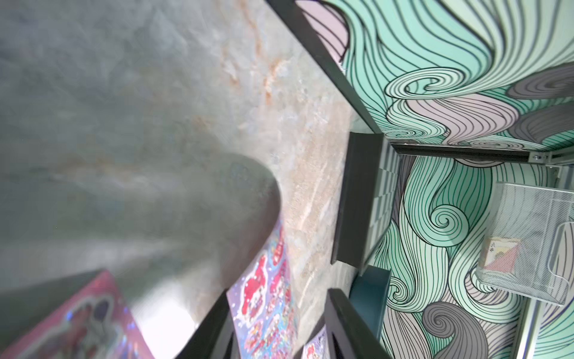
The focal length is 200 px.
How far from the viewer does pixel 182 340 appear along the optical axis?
105 millimetres

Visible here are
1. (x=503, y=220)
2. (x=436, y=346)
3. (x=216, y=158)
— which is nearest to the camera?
(x=216, y=158)

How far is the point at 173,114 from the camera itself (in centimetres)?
8.5

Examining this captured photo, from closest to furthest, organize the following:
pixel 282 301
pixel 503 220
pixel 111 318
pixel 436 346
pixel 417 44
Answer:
1. pixel 111 318
2. pixel 282 301
3. pixel 417 44
4. pixel 503 220
5. pixel 436 346

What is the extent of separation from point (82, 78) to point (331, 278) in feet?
1.093

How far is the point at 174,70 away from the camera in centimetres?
8.3

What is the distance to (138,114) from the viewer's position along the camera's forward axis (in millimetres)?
75

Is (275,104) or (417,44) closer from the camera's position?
(275,104)

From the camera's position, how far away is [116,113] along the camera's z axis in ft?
0.228

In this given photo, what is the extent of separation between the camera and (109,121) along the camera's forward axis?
6.8 cm

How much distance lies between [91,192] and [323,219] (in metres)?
0.213

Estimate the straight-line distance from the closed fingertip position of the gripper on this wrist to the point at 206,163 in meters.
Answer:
0.071

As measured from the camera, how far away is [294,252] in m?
0.195

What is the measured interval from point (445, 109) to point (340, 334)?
46.5 cm

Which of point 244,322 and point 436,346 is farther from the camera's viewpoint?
point 436,346

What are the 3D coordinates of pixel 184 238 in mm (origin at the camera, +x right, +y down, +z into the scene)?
(-48, 25, 98)

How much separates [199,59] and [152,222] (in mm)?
70

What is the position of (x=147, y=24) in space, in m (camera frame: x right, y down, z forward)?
(-0.049, -0.054, 0.073)

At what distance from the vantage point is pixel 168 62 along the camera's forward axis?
8.0cm

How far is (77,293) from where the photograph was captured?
6.7 centimetres

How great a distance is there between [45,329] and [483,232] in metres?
0.905

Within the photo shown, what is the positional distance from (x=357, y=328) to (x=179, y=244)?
82mm

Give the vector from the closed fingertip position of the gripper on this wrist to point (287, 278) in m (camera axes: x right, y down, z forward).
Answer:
(0.004, 0.034, 0.095)

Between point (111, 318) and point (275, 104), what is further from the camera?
point (275, 104)

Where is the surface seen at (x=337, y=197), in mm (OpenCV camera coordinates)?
(76, 20, 278)

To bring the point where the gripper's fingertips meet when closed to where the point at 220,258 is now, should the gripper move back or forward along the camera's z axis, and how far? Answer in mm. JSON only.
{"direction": "forward", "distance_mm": 23}

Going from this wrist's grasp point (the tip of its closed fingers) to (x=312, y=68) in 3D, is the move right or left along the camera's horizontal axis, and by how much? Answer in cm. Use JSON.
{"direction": "right", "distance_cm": 2.5}
